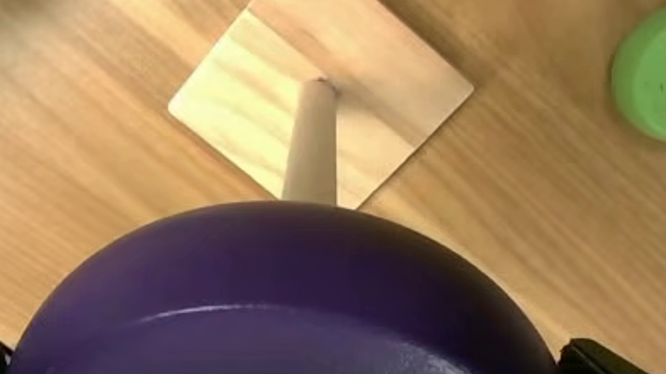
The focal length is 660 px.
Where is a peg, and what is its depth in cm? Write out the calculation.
Pixel: (313, 145)
Edges: (291, 140), (335, 142)
Apparent span = sqrt((335 - 291)**2 + (142 - 140)**2) = 44 px
Physical span ~ 1.3 cm
Distance = focal length * physical span / apparent span = 660 * 1.3 / 44 = 19.5 cm
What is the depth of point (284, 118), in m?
0.254
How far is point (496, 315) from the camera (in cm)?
7.8
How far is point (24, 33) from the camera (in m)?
0.270
